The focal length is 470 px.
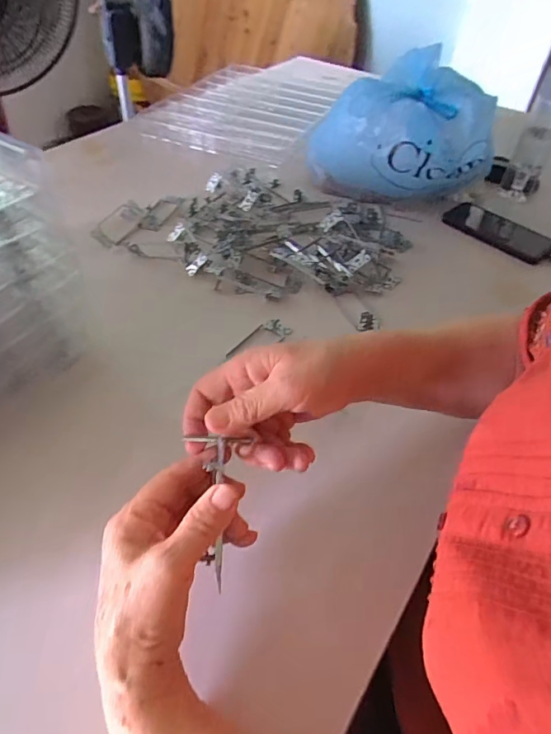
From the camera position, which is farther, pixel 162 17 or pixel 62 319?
pixel 162 17

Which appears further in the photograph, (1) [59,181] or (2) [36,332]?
(1) [59,181]

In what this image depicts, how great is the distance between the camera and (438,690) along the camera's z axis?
24.4 centimetres

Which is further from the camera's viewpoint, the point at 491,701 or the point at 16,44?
the point at 16,44

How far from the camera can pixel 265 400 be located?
32.7cm

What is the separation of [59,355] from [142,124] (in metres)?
0.67

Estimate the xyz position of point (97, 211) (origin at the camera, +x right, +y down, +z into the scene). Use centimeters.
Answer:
(-28.3, -24.8, 74.5)

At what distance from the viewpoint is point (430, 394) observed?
1.360 ft

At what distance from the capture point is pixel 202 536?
29.3 centimetres

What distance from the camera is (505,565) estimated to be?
256 mm

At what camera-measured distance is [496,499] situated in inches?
11.48

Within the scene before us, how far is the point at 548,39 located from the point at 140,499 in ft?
8.13

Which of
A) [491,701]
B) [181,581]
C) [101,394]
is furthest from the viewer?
[101,394]

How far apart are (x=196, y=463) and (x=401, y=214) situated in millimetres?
623

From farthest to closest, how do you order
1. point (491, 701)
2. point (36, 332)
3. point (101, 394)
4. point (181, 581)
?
1. point (101, 394)
2. point (36, 332)
3. point (181, 581)
4. point (491, 701)

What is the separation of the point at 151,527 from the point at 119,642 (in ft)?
0.22

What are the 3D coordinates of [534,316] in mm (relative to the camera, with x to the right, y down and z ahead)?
(236, -46, 427)

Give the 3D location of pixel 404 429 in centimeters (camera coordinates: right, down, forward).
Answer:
(13.1, 6.3, 47.3)

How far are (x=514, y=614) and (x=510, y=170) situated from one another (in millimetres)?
804

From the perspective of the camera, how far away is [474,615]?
0.24 m

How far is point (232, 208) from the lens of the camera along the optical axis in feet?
2.51

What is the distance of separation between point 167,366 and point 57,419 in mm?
128

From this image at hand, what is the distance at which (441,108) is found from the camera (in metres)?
0.74
